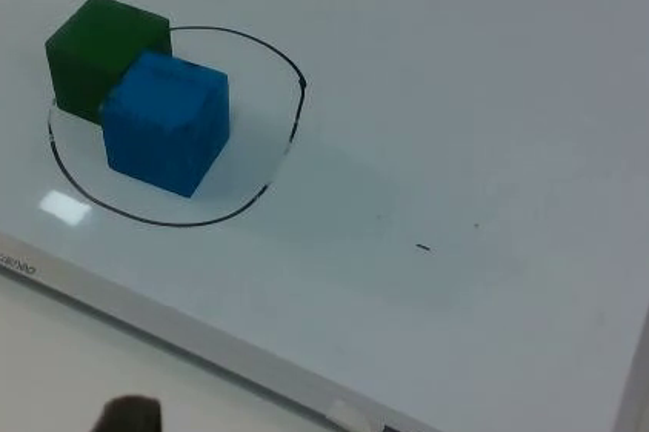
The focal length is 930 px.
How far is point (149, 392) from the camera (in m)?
0.427
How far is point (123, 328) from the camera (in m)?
0.452
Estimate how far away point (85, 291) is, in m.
0.462
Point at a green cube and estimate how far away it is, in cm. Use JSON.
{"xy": [91, 51], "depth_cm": 49.9}
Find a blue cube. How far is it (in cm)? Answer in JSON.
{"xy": [166, 112], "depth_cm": 46.3}
